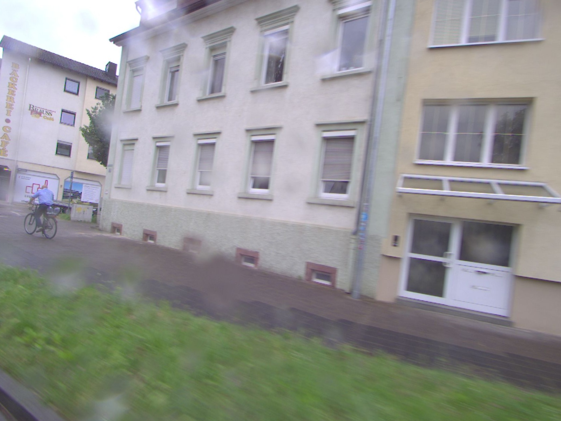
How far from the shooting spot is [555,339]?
270 inches

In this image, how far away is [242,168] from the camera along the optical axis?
11393 mm

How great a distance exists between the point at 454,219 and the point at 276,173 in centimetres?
499

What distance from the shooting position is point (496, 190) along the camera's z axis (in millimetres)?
7592

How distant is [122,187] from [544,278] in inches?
602

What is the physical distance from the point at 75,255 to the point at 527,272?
34.3 feet

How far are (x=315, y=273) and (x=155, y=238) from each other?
7323 millimetres

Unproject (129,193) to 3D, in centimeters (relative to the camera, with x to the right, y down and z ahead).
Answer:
(-677, -73, 1523)

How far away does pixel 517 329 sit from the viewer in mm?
7201

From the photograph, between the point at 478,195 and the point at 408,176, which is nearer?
the point at 478,195

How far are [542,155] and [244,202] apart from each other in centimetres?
765

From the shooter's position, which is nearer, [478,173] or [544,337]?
[544,337]

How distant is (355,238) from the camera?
870cm

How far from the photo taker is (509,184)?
7.54 meters

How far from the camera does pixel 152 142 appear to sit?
47.8ft

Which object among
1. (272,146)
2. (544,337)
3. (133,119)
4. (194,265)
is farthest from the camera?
(133,119)

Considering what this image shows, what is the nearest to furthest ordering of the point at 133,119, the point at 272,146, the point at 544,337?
the point at 544,337 → the point at 272,146 → the point at 133,119

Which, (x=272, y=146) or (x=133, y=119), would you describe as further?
(x=133, y=119)

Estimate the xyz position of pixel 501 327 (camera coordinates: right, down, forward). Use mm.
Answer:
(4576, 2328, 7303)

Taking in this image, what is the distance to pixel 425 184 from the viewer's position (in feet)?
26.8

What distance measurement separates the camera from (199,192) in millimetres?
12427

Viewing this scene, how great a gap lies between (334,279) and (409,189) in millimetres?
2833

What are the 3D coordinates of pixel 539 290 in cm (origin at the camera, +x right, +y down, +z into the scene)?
(538, 160, 736)
